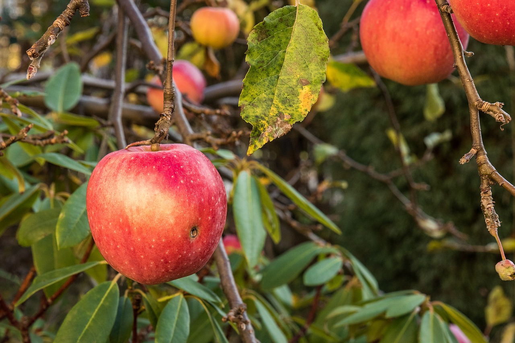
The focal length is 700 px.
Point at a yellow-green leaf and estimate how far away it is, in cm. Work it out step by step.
Pixel: (283, 71)
Edges: (251, 153), (303, 5)
Apparent size = √((303 - 251)² + (153 - 5)²) = 157 px
Actual size ≈ 8.0 cm
Distance = focal length × actual size / apparent size = 700 × 8.0 / 157 = 35.7 cm
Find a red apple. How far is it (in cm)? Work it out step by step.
Pixel: (156, 211)
Edges: (87, 188), (221, 233)
Apparent size = √((221 - 87)² + (233 - 188)²) = 141 px
Actual size ≈ 7.4 cm
Distance = focal length × actual size / apparent size = 700 × 7.4 / 141 = 36.7 cm
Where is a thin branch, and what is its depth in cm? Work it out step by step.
Pixel: (387, 179)
Edges: (294, 125), (464, 238)
Apparent size = √((464 - 294)² + (238 - 125)²) = 204 px
Actual size ≈ 24.6 cm
Distance = focal length × actual size / apparent size = 700 × 24.6 / 204 = 84.4 cm
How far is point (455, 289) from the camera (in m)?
1.089
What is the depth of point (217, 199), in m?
0.377
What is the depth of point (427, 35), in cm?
44.3
